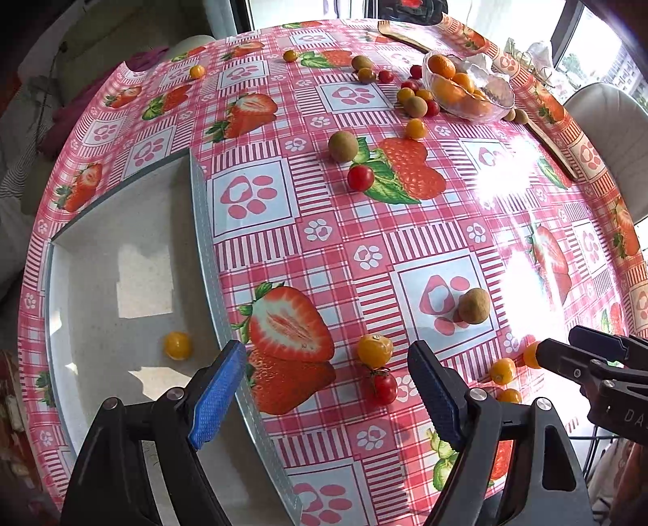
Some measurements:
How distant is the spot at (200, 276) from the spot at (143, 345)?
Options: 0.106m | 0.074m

0.074m

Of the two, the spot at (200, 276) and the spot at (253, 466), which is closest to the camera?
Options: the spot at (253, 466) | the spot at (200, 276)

the spot at (253, 466)

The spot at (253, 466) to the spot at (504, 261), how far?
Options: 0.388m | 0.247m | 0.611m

0.247m

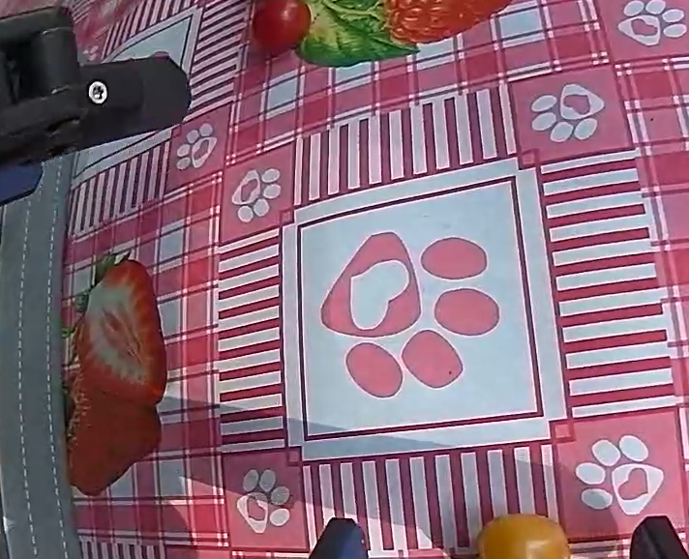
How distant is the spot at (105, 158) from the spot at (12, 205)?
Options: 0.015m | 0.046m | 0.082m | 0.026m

0.046m

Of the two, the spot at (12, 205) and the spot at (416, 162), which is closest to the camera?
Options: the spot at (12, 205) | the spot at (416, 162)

the spot at (416, 162)

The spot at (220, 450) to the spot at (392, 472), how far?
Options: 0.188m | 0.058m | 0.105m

0.058m

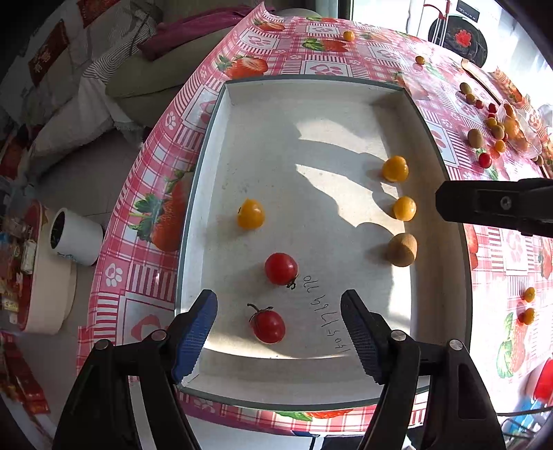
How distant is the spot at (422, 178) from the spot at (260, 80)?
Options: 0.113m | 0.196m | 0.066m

0.196m

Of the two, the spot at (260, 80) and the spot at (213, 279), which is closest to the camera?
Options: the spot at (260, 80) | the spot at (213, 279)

the spot at (213, 279)

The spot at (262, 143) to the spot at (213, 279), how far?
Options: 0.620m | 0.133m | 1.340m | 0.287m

0.133m

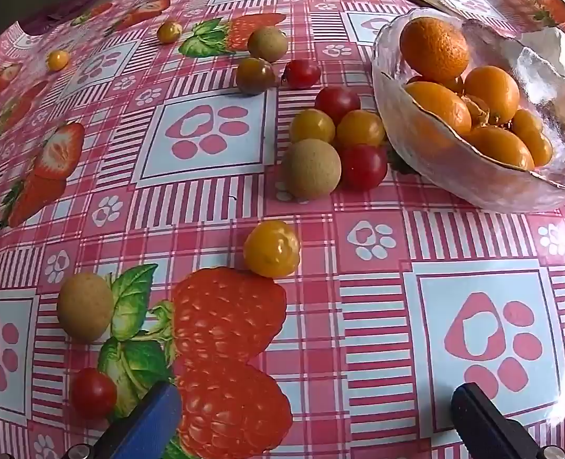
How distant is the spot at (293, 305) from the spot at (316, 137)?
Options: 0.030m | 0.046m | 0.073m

0.073m

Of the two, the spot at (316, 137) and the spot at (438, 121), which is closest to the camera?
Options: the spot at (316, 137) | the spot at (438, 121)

the spot at (438, 121)

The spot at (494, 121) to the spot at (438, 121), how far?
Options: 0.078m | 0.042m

0.078m

